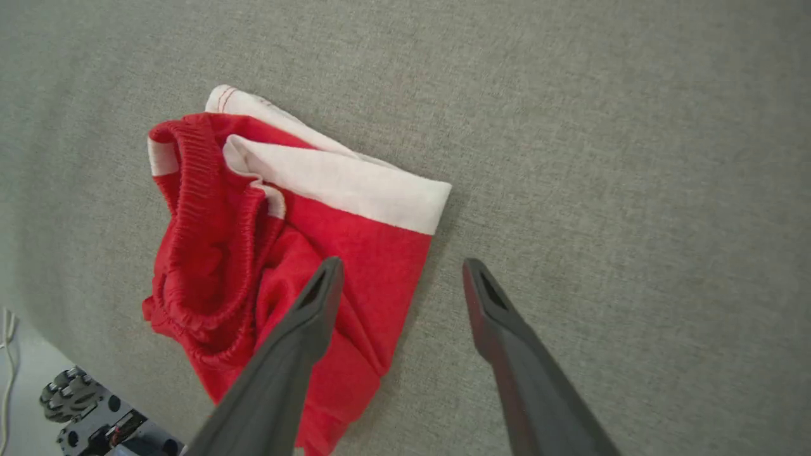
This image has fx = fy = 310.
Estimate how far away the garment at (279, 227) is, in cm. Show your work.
Real size ≈ 15.1 cm
Edges: (206, 388), (322, 135)
Size in the image = √((322 − 206)² + (388 − 135)²) = 278 px
Depth = focal length × real size / size in the image = 310 × 15.1 / 278 = 16.8 cm
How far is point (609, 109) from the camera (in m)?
0.165
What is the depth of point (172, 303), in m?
0.136
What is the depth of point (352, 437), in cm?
17.6
